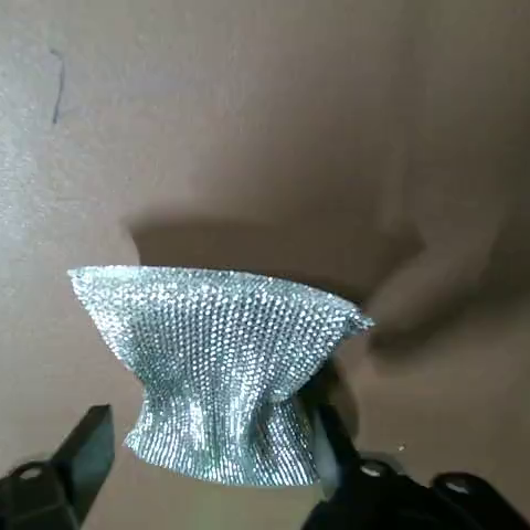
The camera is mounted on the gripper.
To center the silver sponge cloth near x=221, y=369 on the gripper's axis, what sideways and vertical motion is required in centimeters? A rough figure will do. Digits only. Count right and up as positive.

+0, +2

I'd like the distance from the camera to the silver sponge cloth. In centimeters, please. A rough figure will do. Digits only.

15

